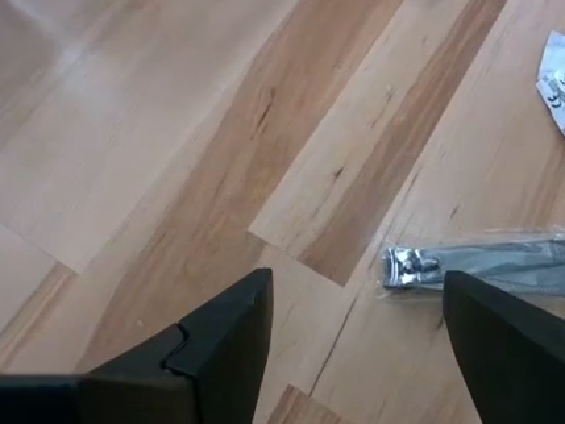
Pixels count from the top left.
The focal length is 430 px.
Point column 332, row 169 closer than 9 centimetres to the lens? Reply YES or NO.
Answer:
NO
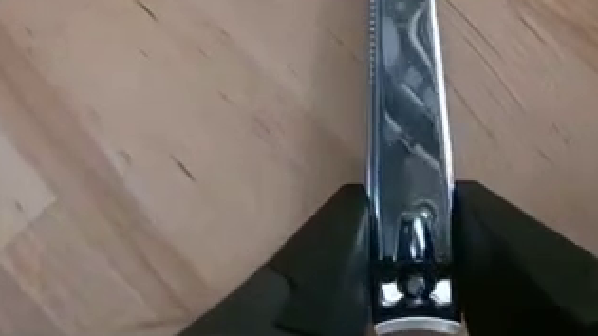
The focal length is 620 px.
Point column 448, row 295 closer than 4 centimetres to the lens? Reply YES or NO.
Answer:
NO
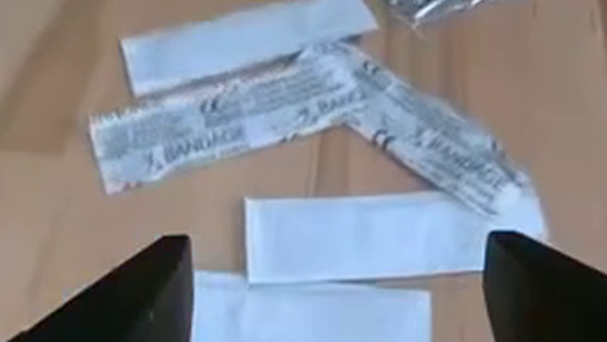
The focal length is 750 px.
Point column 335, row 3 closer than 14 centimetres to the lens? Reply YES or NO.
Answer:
NO
